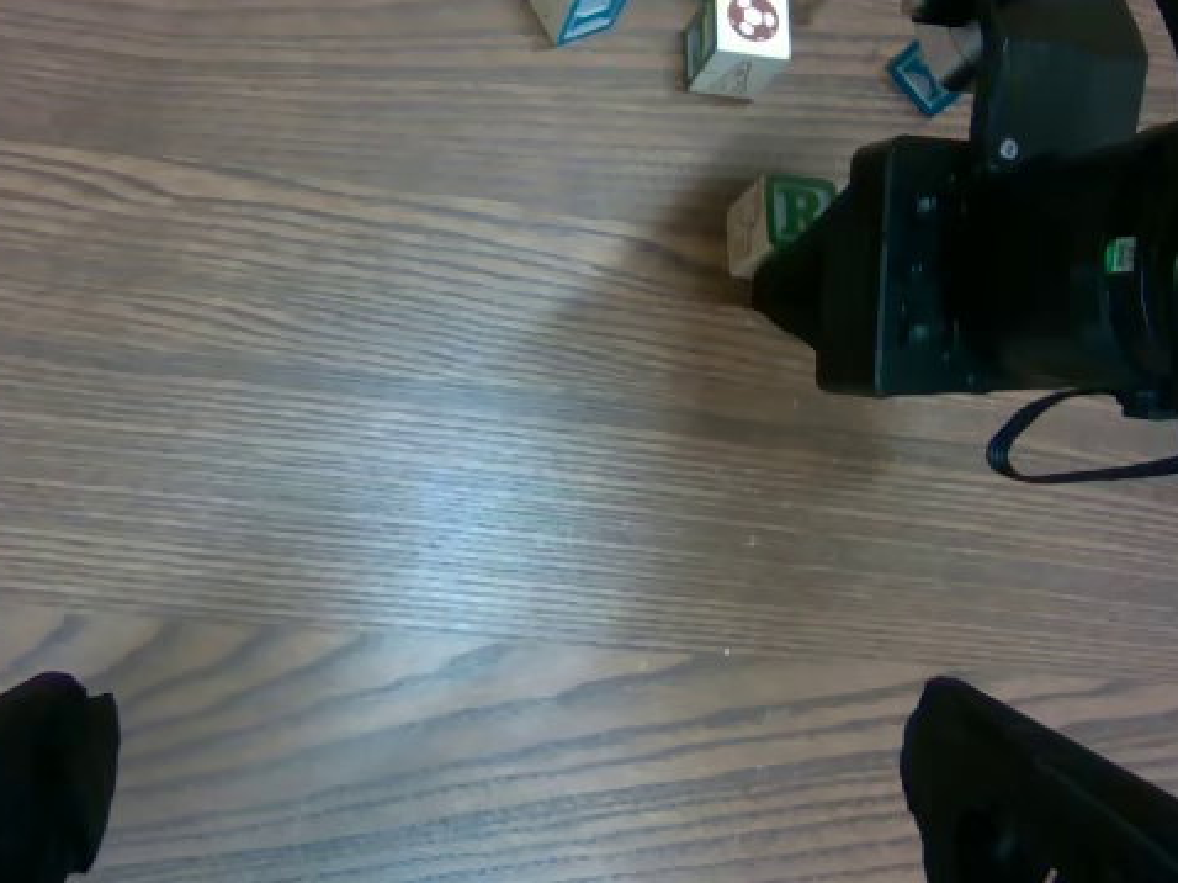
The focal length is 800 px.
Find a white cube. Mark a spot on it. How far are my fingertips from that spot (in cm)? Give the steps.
Where the fingertips would meet: pixel (473, 724), depth ≈ 9.5 cm
White cube: pixel (738, 33), depth ≈ 30.6 cm
Ahead = object depth - fingertip depth = 30.6 - 9.5 = 21.1 cm
Right of the fingertips ≈ 10.0 cm
Down from the fingertips ≈ -19.0 cm
Distance = √(ahead² + right² + down²) = √(21.1² + 10.0² + (-19.0)²) = 30.1 cm
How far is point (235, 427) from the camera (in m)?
0.28
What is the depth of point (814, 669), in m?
0.30
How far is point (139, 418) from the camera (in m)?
0.27
